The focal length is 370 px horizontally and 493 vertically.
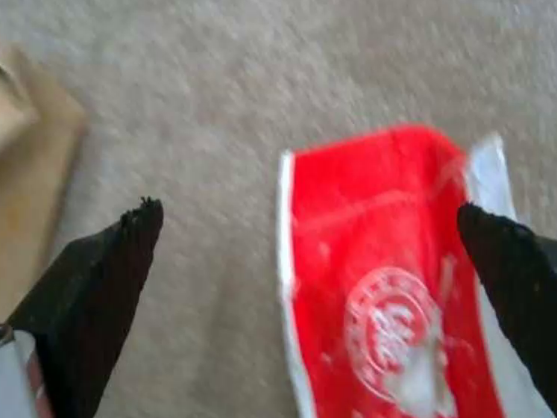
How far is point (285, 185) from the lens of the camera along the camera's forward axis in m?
0.17

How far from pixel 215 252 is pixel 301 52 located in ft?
0.38

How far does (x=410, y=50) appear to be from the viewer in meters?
0.24

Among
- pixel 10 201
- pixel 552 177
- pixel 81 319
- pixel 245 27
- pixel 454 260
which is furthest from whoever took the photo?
pixel 245 27

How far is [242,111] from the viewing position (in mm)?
217

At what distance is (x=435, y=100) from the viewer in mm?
222

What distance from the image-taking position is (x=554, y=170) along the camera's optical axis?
0.20 metres

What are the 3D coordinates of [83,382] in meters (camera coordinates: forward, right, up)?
(0.078, -0.043, -0.028)

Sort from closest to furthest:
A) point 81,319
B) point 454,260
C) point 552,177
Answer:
point 81,319 < point 454,260 < point 552,177

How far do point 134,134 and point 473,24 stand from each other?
0.23 meters

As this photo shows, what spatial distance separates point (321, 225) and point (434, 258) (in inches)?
1.86

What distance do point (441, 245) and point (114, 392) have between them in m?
0.15

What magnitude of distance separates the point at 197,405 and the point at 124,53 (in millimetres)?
172

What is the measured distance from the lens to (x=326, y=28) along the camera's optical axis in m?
0.24

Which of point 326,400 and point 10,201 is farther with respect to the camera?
point 10,201

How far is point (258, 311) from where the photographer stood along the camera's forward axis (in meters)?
0.17

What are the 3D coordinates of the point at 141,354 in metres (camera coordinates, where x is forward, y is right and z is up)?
(0.166, -0.063, -0.051)

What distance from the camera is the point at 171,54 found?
0.23 meters

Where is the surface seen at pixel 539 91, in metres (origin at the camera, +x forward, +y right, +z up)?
(0.225, 0.164, 0.055)

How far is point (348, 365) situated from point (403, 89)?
0.474 ft

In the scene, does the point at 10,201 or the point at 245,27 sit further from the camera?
the point at 245,27

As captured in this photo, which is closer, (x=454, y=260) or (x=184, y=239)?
(x=454, y=260)

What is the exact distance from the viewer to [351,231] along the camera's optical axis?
0.496 feet
